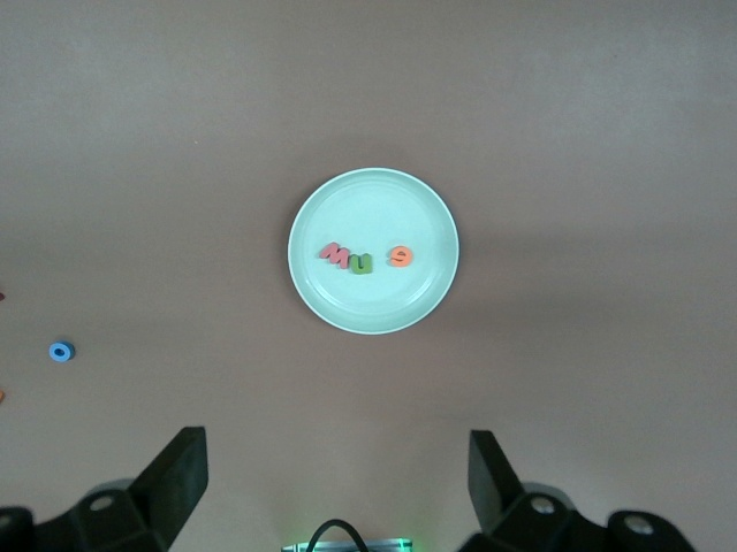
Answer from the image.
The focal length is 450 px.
the blue plate how wide
(A) 10.0 cm (B) 19.8 cm (C) 5.1 cm
Answer:
(B)
What's the depth to the blue plate?
(A) 76.5 cm (B) 52.2 cm (C) 112.1 cm
Answer:
(B)
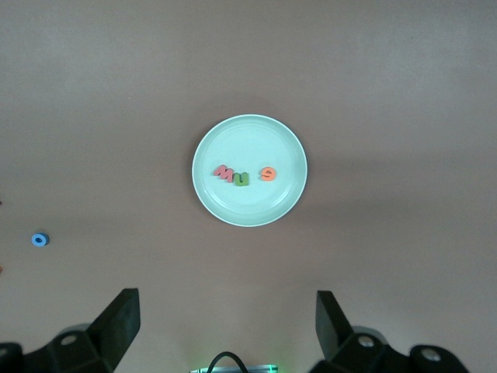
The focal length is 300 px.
What's the depth to the blue plate?
(A) 104.6 cm (B) 52.2 cm
Answer:
(B)
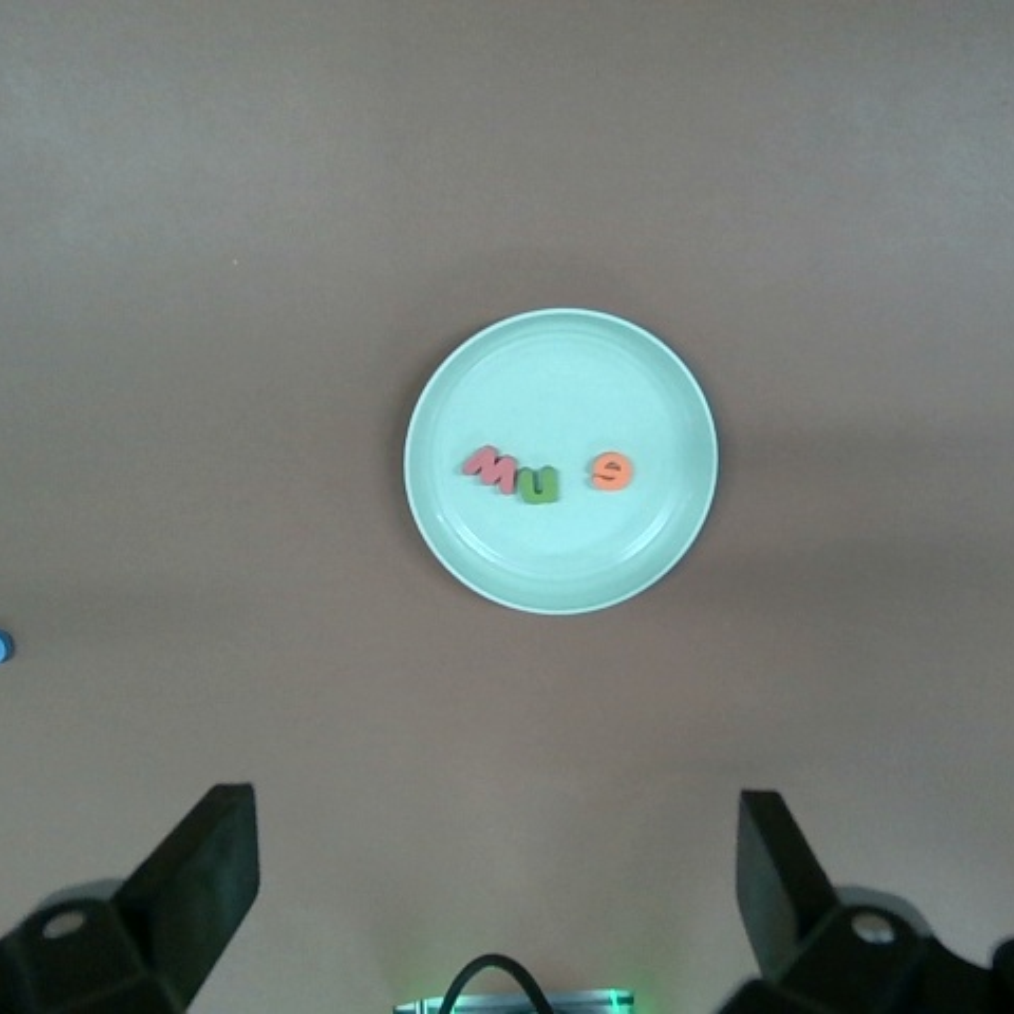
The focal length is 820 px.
What's the depth to the blue plate?
(A) 52.2 cm (B) 34.3 cm (C) 22.5 cm
Answer:
(A)
